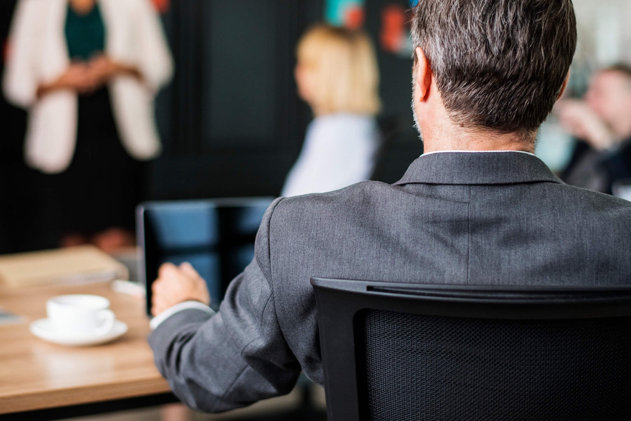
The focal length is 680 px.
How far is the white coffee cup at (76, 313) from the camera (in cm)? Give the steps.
Opposite edges: (47, 315), (112, 312)
Real span: about 12.2 cm
Span in the image = sqrt((112 - 47)^2 + (315 - 312)^2) = 65 px
Distance = focal length * real span / span in the image = 680 * 12.2 / 65 = 127.6 cm
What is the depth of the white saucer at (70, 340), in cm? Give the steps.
Opposite edges: (30, 330), (126, 332)
Real span: about 17.8 cm
Span in the image = sqrt((126 - 30)^2 + (332 - 330)^2) = 96 px
Distance = focal length * real span / span in the image = 680 * 17.8 / 96 = 126.1 cm
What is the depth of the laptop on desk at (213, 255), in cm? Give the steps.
Opposite edges: (137, 209), (267, 208)
Real span: about 26.8 cm
Span in the image = sqrt((267 - 137)^2 + (209 - 208)^2) = 130 px
Distance = focal length * real span / span in the image = 680 * 26.8 / 130 = 140.2 cm
